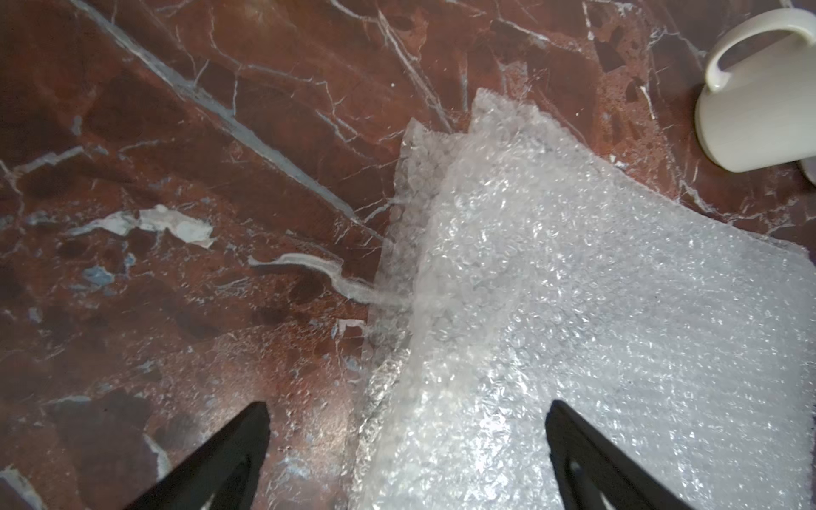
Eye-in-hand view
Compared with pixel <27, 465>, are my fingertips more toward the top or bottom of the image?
Top.

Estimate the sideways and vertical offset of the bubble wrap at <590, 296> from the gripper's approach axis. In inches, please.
Right 5.2 inches, then down 1.1 inches.

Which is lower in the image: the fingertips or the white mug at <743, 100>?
The fingertips.

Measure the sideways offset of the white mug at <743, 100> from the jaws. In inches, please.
Right 9.9 inches.

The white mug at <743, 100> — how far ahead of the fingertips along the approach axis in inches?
Around 6.9 inches.

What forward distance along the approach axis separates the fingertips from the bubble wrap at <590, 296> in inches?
Around 4.1 inches.

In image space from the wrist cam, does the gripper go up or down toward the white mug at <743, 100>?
Up.

